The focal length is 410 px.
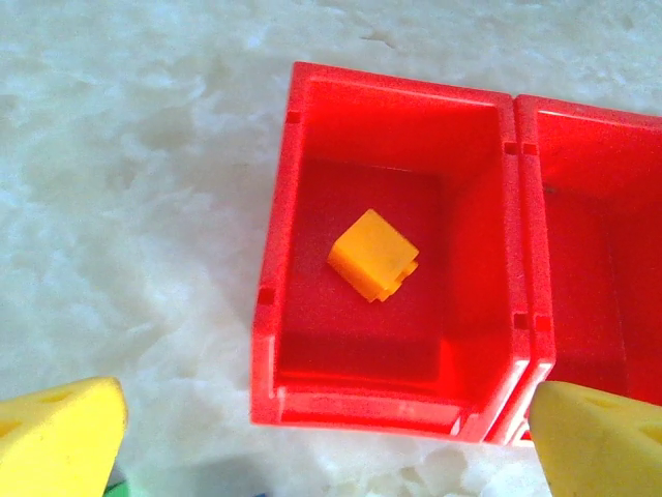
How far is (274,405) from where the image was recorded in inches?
7.63

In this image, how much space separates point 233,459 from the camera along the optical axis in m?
0.223

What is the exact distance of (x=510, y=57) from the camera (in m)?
0.329

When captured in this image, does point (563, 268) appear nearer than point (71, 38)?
Yes

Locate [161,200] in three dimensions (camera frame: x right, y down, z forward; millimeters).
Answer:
(-105, -33, 264)

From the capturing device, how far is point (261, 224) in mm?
265

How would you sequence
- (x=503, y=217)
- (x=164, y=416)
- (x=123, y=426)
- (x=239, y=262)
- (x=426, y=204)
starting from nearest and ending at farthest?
1. (x=123, y=426)
2. (x=503, y=217)
3. (x=164, y=416)
4. (x=239, y=262)
5. (x=426, y=204)

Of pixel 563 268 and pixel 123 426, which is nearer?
pixel 123 426

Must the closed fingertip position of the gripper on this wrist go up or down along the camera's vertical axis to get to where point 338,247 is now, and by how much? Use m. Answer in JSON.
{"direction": "up", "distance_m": 0.036}

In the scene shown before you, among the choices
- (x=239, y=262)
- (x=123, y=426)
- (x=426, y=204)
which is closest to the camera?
(x=123, y=426)

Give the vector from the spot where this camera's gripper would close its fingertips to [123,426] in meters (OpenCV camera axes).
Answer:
(-0.048, 0.007, 0.001)

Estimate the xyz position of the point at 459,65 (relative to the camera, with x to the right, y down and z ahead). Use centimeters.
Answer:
(10.8, -14.8, 32.1)

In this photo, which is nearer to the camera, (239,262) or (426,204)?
(239,262)

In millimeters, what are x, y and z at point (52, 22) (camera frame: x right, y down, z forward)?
(-200, -169, 296)

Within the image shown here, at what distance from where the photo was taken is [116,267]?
0.248 meters

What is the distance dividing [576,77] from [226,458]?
38.1 centimetres

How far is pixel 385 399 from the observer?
0.652 ft

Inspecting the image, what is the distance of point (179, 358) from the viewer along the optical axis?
0.236m

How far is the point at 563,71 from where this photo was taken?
330 millimetres

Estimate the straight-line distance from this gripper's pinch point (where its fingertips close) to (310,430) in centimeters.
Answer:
15.3

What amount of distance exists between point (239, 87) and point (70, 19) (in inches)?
5.40

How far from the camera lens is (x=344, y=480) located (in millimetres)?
225

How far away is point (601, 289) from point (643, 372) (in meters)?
0.055

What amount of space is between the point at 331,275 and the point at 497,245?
99mm

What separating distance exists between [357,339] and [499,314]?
0.086m

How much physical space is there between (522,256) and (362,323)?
100 millimetres

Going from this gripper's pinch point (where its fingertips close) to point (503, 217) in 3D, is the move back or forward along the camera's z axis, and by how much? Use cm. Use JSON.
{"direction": "forward", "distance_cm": 10.6}
